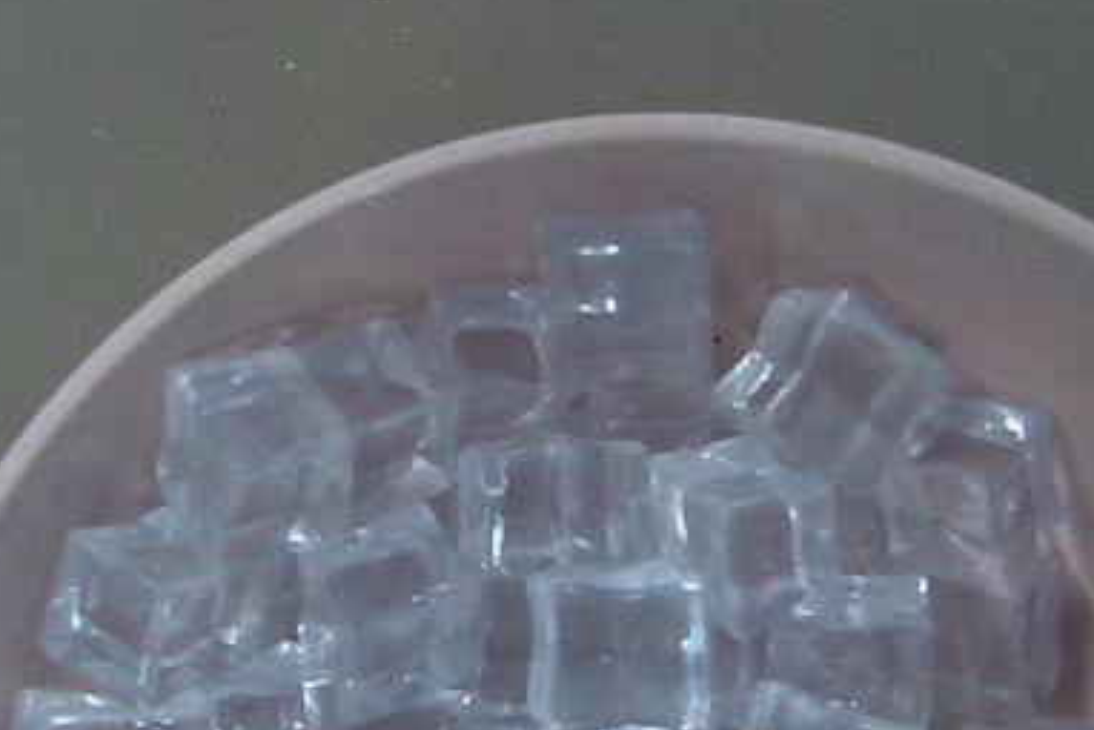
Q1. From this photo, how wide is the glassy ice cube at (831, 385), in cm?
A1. 2.4

